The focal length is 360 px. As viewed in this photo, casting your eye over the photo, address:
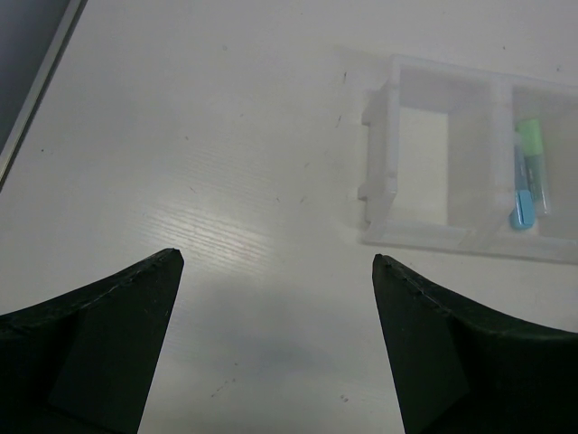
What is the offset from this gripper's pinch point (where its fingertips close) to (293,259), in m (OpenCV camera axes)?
(0.010, 0.024, 0.225)

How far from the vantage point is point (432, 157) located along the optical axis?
416 millimetres

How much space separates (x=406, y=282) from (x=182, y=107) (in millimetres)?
340

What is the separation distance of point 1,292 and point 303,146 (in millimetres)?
328

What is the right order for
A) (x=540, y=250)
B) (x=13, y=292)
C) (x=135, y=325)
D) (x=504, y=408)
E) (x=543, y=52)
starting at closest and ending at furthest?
(x=504, y=408), (x=135, y=325), (x=13, y=292), (x=540, y=250), (x=543, y=52)

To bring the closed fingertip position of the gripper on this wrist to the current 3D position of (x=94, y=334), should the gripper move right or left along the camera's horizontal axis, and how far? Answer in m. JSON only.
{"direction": "left", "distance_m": 0.041}

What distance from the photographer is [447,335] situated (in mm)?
78

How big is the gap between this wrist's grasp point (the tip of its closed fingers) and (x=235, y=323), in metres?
0.229

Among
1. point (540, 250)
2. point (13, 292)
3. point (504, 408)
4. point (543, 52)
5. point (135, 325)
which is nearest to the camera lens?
point (504, 408)

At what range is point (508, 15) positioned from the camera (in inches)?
18.28

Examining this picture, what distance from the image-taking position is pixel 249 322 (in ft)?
1.176

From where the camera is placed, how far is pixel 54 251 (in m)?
0.340

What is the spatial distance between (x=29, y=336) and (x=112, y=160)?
0.334 metres

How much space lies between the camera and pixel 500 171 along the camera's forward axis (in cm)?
34.0

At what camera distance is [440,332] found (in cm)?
8.2

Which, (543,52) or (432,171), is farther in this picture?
(543,52)

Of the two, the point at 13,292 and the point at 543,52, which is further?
the point at 543,52

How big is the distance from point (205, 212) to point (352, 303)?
0.596 ft

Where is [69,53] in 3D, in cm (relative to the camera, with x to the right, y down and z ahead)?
(-23.0, -17.5, 36.9)

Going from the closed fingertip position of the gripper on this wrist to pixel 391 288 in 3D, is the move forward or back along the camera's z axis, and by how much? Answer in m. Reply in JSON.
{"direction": "back", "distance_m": 0.029}

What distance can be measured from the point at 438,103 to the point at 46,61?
43.4 centimetres

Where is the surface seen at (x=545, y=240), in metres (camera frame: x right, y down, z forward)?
(0.271, 0.021, 0.372)

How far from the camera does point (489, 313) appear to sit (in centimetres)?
8.5

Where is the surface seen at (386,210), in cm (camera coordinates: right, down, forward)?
(9.3, -1.0, 33.7)

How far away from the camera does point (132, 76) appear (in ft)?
1.232

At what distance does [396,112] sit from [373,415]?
12.03 inches

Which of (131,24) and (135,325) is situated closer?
(135,325)
